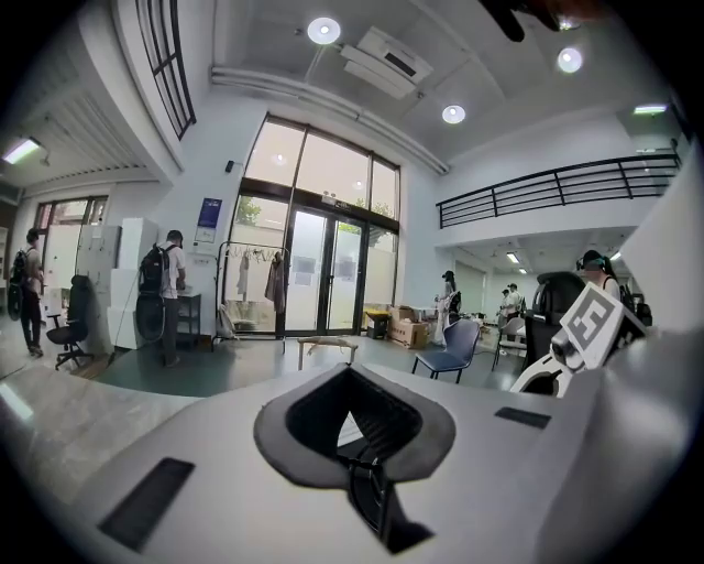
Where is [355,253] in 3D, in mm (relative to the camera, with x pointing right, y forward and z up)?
(173, 3345, 598)

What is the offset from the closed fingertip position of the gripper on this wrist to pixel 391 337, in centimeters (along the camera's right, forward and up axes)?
(88.3, 313.8, -105.5)

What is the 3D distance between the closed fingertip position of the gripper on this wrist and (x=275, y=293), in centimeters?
223.2

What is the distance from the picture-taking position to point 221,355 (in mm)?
1732

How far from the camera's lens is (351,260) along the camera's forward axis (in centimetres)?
329.8

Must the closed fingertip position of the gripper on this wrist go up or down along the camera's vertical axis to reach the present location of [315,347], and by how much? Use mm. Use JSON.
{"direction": "down", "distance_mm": 369}

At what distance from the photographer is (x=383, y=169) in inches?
143.77

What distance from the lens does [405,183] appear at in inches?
143.96

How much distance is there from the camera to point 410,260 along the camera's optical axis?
365.2 centimetres

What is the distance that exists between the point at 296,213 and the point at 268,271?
113.0 centimetres

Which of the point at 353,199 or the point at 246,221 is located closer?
the point at 246,221

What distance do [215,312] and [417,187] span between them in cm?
497.0

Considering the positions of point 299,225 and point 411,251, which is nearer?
point 299,225

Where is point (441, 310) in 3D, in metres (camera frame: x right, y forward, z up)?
(1.884, 3.050, -0.536)

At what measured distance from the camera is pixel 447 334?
5.248ft

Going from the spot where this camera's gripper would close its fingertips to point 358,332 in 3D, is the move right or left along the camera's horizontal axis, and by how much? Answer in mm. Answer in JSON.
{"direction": "right", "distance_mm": 215}

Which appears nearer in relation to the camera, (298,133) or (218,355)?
(218,355)

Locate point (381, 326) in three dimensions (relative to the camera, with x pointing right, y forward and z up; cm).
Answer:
(69.3, 331.5, -88.8)

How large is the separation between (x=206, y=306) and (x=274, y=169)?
254.6 centimetres

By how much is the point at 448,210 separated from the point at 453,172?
119.6 cm

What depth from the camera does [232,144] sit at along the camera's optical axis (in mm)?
1920

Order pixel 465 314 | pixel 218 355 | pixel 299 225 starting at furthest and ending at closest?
pixel 465 314 > pixel 299 225 > pixel 218 355

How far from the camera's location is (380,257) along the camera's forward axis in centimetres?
364.1

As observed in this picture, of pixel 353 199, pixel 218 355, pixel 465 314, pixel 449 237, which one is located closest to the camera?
pixel 218 355

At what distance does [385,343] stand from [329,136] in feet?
14.842

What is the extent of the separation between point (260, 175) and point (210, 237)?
4.548ft

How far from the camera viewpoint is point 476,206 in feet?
10.268
